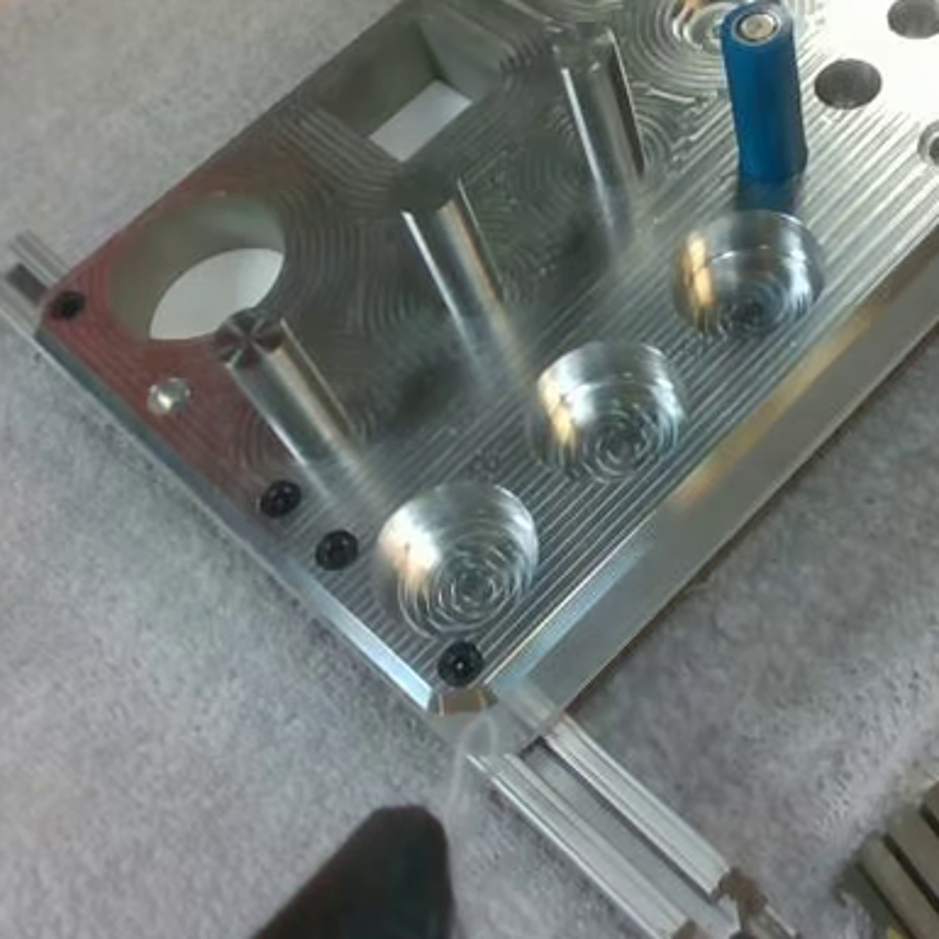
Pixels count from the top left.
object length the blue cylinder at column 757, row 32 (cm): 4.6
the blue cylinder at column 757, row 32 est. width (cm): 1.7
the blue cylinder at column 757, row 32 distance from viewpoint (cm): 34.4
